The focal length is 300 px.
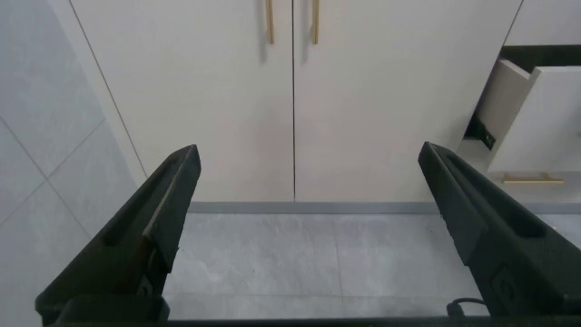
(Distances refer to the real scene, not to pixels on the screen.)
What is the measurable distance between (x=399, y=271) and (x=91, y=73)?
0.920 m

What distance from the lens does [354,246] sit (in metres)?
0.916

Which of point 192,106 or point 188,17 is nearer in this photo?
point 188,17

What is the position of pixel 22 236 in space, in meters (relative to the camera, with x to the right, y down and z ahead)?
(-0.452, 0.117, 0.507)

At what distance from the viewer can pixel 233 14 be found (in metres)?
0.559

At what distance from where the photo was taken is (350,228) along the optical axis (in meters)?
0.958

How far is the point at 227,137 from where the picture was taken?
2.446 ft

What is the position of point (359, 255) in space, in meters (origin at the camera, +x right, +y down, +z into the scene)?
(0.208, 0.263, 0.895)

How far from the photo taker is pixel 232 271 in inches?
34.25

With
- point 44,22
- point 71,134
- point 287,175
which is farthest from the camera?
point 287,175

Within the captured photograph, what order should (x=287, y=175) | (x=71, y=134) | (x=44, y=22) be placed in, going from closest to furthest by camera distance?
(x=44, y=22), (x=71, y=134), (x=287, y=175)

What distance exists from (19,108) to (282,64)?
1.530 feet

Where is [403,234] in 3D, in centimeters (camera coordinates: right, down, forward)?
(35.8, 21.1, 93.8)

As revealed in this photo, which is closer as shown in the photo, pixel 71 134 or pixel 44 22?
pixel 44 22

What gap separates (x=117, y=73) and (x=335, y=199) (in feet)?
2.084

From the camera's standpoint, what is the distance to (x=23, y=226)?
0.508 meters

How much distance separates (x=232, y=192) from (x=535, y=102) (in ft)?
2.369

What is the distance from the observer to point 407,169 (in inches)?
31.60

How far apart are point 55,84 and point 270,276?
675 millimetres

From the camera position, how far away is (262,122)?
714 mm

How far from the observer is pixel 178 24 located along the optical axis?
571 mm

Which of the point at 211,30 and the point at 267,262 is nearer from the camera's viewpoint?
the point at 211,30

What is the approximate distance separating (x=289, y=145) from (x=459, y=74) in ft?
1.336
